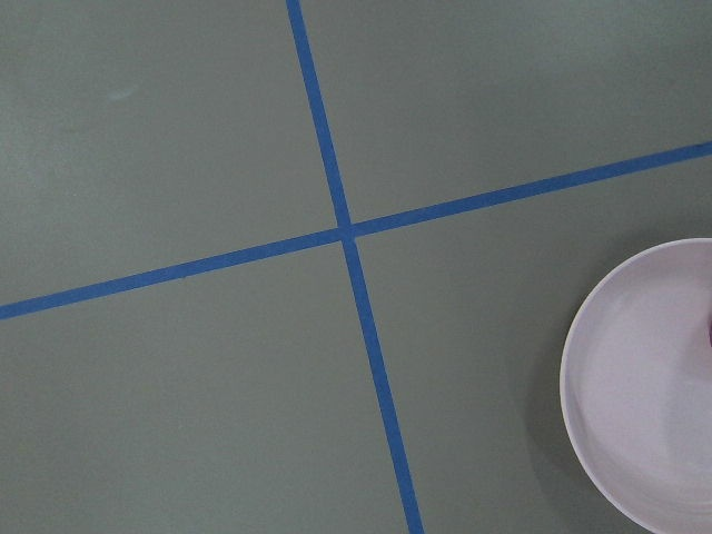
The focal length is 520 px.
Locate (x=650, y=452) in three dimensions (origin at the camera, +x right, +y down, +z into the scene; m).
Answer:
(0.202, 0.126, 0.353)

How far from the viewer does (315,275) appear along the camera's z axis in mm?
380

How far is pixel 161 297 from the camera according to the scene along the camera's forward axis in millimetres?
382

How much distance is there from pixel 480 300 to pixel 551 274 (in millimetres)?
55

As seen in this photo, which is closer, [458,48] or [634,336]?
[634,336]

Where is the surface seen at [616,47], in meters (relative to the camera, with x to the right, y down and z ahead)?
(0.196, -0.167, 0.387)

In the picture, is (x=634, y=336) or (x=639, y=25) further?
(x=639, y=25)

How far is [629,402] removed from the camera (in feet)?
1.17

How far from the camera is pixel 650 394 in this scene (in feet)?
1.18

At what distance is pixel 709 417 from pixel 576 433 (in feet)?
0.33

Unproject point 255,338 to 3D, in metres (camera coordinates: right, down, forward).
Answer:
(-0.074, 0.051, 0.377)

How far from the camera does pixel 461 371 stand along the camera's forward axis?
370 mm

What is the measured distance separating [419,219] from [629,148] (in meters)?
0.16

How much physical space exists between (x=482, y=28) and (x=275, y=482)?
369 millimetres

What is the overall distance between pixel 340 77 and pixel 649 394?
1.046 feet

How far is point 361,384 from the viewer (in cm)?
37.2

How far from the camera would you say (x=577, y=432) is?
0.34m

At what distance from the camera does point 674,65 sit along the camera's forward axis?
15.13 inches

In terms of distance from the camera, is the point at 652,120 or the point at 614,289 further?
the point at 652,120

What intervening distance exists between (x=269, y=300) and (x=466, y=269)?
14.6 centimetres

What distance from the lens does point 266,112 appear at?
1.283 feet
